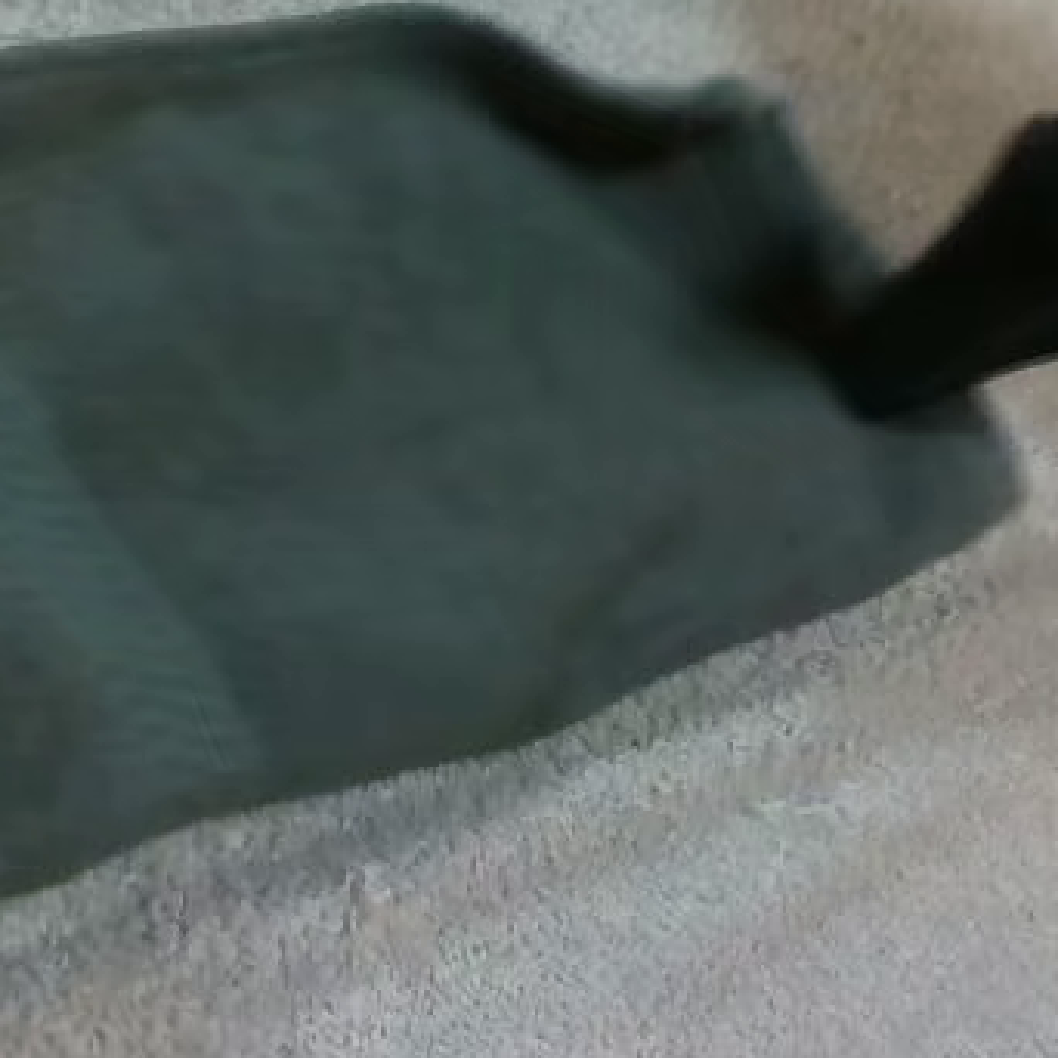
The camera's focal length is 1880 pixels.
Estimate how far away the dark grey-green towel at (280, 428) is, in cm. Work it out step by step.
True size ≈ 15.1 cm
Opposite edges: (163, 35), (383, 774)
Apparent size = sqrt((383 - 163)^2 + (774 - 35)^2) = 771 px
Distance from the camera = focal length * true size / apparent size = 1880 * 15.1 / 771 = 36.8 cm
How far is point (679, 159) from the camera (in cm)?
44.6
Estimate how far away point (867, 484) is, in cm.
43.7
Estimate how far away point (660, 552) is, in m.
0.393
